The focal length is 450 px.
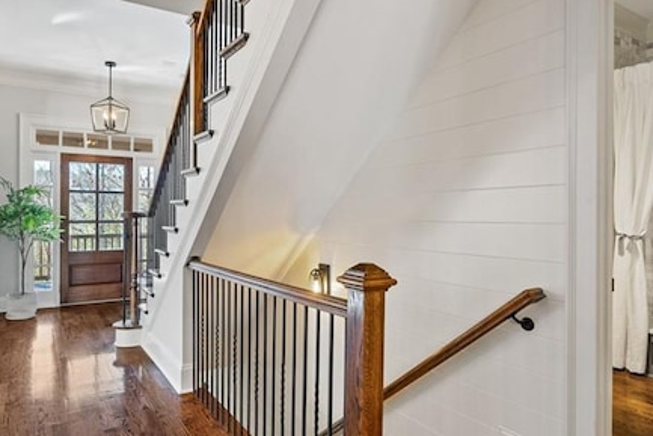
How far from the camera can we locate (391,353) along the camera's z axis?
9.54 ft

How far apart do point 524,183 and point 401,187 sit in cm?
79

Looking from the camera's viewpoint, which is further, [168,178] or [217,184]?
[168,178]

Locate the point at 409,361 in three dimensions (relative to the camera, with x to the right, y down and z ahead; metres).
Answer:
(0.49, 0.87, 2.77)

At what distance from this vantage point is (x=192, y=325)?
3038mm

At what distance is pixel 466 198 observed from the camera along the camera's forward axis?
2374mm

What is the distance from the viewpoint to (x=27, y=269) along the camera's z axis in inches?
205

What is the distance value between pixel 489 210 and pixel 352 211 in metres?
1.10

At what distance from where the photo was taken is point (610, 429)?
1901 mm

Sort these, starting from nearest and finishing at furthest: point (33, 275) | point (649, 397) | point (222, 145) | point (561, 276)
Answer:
point (561, 276) → point (222, 145) → point (649, 397) → point (33, 275)

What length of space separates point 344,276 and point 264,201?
4.89 feet

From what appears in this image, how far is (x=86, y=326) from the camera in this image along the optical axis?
4603 mm

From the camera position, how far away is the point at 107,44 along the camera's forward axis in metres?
4.45

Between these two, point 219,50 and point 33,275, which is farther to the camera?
point 33,275

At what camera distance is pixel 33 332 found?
14.3ft

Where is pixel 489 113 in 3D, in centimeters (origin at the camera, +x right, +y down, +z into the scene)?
(79, -51, 224)

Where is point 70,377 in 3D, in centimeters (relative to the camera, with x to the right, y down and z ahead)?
(-188, 117, 318)

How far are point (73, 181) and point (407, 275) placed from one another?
4.82m

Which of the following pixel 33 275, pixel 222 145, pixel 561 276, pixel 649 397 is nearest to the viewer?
pixel 561 276

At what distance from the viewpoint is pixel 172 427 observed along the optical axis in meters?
2.51

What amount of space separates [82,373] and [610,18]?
3.82 m

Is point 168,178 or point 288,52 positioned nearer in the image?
point 288,52

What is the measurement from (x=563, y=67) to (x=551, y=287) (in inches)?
36.6
